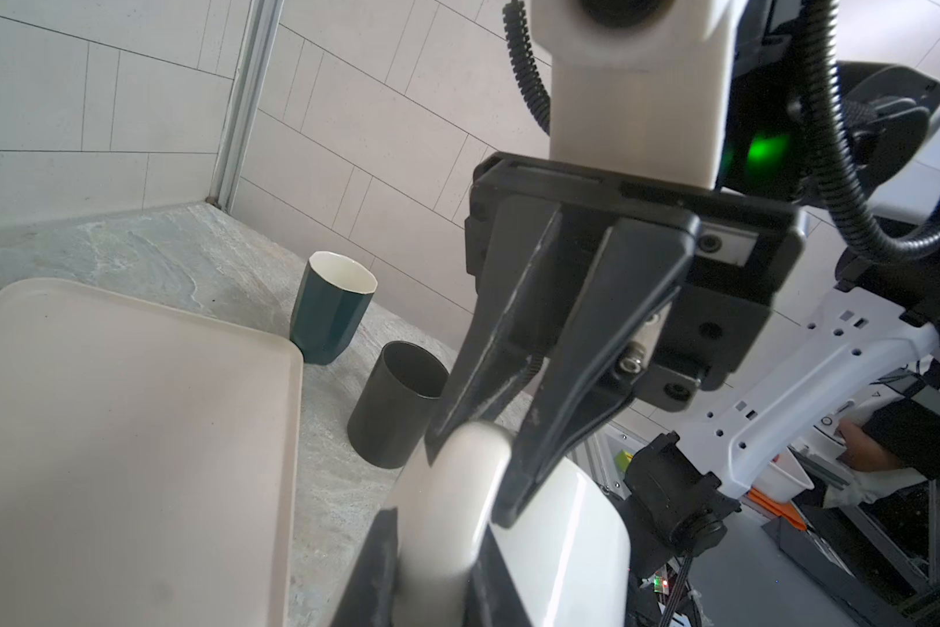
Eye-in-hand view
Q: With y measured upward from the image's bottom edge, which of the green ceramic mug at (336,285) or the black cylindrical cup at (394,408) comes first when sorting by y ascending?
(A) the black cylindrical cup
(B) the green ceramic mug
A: (A) the black cylindrical cup
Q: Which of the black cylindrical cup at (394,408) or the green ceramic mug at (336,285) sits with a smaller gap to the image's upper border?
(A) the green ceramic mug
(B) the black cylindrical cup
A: (A) the green ceramic mug
